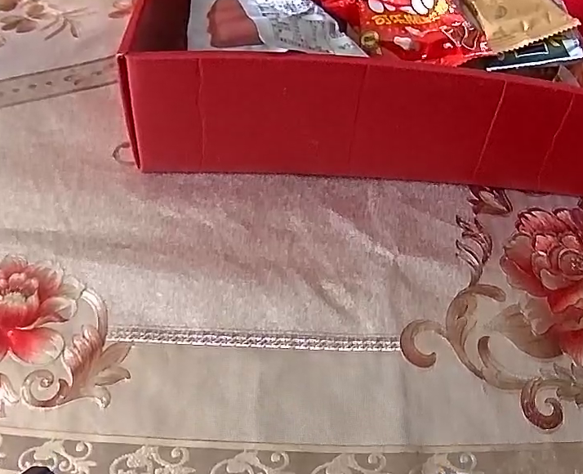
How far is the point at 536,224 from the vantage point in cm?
29.2

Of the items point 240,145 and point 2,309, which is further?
point 240,145

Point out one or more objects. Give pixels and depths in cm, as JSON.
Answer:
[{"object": "floral tablecloth", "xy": [224, 279], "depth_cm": 25.4}, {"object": "red packet", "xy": [407, 10], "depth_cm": 32.1}, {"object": "white packet", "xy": [281, 22], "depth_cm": 26.4}, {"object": "tan packet", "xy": [509, 6], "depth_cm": 29.7}, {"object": "red cardboard box", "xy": [387, 132], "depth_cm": 27.8}]

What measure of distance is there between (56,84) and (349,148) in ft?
0.61

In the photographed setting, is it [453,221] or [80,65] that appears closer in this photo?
[453,221]

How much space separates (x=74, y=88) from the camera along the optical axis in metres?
0.34

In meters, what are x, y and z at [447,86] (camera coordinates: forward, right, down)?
(0.257, 0.068, -0.067)

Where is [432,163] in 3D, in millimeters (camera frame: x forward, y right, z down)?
(293, 68, -37)

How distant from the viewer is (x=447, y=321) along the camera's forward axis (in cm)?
25.0

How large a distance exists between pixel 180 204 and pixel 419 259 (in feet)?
0.37

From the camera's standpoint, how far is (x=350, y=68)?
250 millimetres

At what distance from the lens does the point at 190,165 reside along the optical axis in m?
0.29

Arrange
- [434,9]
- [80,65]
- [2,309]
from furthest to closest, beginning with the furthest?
[80,65] → [434,9] → [2,309]

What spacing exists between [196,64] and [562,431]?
0.695 feet

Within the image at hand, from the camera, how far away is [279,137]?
281mm

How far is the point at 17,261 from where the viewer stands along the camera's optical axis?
0.826 ft

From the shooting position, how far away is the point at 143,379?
221 mm

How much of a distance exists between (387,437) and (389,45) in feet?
0.64
